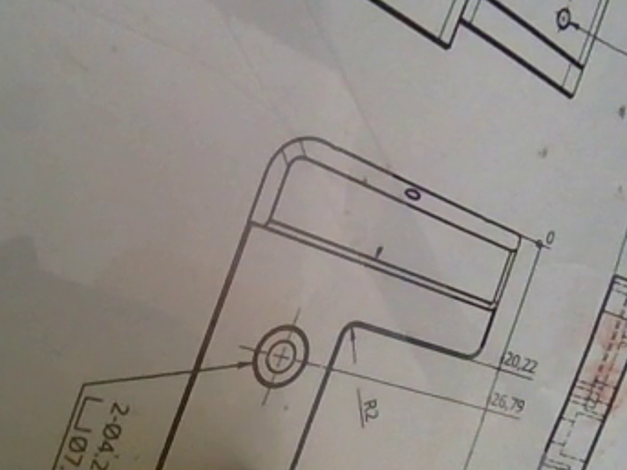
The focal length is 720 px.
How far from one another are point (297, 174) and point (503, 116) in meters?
0.035

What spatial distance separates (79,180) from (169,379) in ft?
0.083

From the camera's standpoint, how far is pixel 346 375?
9.7 centimetres

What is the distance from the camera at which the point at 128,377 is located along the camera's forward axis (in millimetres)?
79

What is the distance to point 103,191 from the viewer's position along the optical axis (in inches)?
2.92

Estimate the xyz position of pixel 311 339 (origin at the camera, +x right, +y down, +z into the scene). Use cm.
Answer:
(0.0, 1.3, 9.3)

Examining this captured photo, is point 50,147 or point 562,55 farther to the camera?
point 562,55

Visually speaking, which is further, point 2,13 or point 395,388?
point 395,388

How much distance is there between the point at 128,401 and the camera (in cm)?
7.9

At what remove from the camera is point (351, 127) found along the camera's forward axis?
91 millimetres

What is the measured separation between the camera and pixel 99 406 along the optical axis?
7.7cm

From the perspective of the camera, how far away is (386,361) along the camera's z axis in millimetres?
100

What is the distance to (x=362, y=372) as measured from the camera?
0.098 meters

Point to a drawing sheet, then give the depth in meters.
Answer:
(203, 139), 0.080 meters

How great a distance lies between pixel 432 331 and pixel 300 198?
0.030 m

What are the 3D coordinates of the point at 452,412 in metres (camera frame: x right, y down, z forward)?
(0.020, 0.026, 0.109)

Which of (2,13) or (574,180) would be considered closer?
(2,13)

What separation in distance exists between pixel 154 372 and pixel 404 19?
5.4cm
